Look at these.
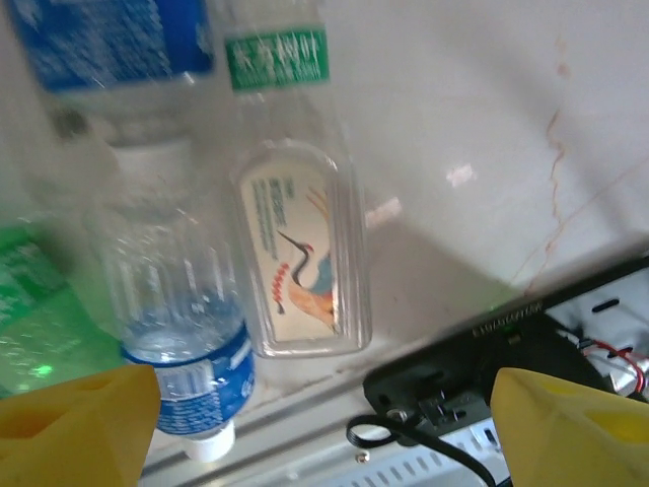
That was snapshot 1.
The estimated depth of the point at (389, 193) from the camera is 21 cm.
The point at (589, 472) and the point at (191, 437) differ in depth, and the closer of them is the point at (589, 472).
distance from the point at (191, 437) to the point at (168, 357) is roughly 5 cm
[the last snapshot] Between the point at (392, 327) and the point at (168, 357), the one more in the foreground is the point at (168, 357).
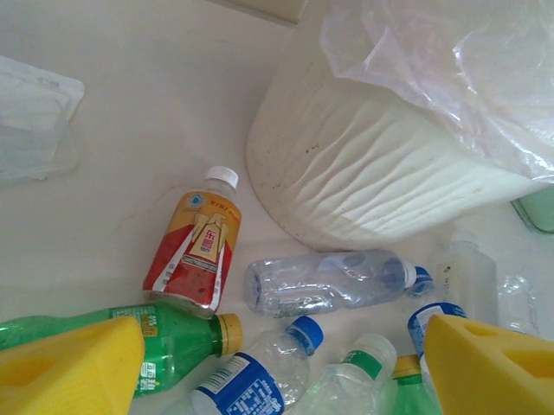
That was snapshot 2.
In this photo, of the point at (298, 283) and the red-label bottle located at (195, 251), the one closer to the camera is the red-label bottle located at (195, 251).
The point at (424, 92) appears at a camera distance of 15 cm.
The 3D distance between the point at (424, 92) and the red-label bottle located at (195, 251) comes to 19 cm.
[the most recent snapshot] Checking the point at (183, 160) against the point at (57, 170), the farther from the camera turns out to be the point at (183, 160).
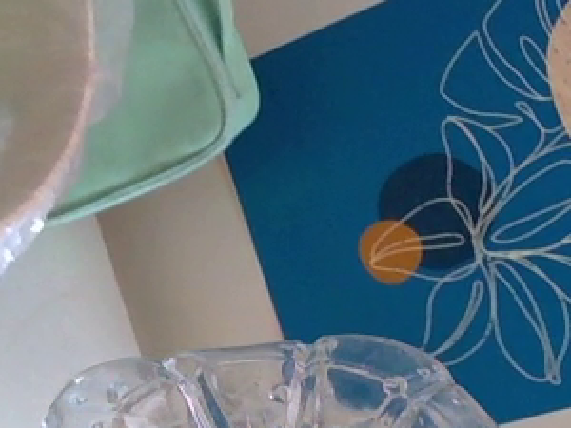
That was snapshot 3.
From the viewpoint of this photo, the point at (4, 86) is 24 cm away.
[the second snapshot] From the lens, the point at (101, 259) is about 28 cm away.
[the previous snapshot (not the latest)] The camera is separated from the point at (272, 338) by 27 cm.
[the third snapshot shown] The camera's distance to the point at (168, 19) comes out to 53 cm.
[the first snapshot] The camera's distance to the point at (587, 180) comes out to 21 cm.
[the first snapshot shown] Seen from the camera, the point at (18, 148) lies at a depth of 19 cm.
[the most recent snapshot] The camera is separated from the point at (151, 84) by 56 cm.
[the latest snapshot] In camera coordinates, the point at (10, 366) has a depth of 57 cm.
